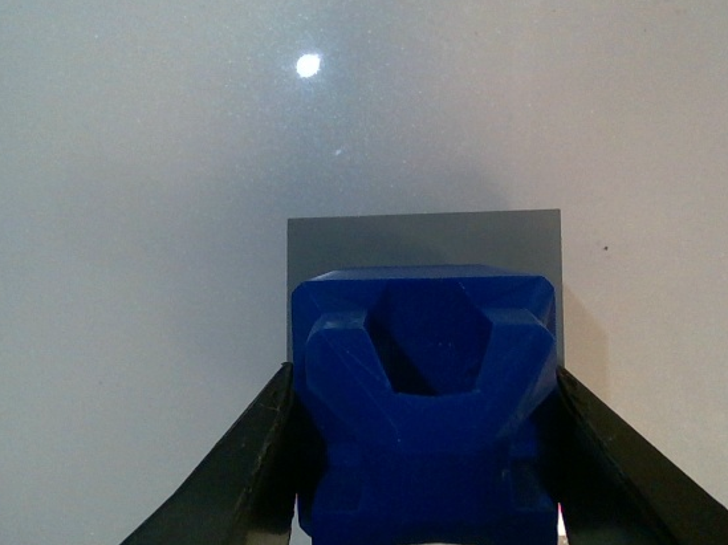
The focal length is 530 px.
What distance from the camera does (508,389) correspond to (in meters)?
0.074

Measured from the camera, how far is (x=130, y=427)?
0.264 metres

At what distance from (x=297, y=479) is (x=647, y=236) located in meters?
0.199

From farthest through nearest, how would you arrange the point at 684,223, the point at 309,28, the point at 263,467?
the point at 309,28 → the point at 684,223 → the point at 263,467

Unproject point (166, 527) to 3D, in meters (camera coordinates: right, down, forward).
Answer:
(-0.023, 0.030, 0.063)

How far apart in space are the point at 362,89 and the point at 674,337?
17.9cm

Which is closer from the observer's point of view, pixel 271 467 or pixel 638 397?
pixel 271 467

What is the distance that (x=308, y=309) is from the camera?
0.294 ft

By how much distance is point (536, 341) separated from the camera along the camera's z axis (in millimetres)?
77

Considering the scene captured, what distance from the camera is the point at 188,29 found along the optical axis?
0.269m

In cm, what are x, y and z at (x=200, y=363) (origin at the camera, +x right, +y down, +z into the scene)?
(-7.9, 4.4, 25.9)

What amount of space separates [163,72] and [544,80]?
0.188m

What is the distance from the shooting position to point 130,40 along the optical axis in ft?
0.903

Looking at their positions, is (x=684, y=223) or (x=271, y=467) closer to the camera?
(x=271, y=467)

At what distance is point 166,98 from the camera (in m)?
0.270

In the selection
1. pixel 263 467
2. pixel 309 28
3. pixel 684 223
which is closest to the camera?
pixel 263 467

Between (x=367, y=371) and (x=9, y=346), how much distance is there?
276mm

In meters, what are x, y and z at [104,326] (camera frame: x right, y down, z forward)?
(-0.131, 0.027, 0.270)

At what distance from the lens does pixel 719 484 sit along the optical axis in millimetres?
214

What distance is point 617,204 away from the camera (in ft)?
0.745

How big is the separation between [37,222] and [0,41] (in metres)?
0.103

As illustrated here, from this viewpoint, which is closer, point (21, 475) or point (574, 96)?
point (574, 96)

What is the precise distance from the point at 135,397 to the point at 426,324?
0.222m
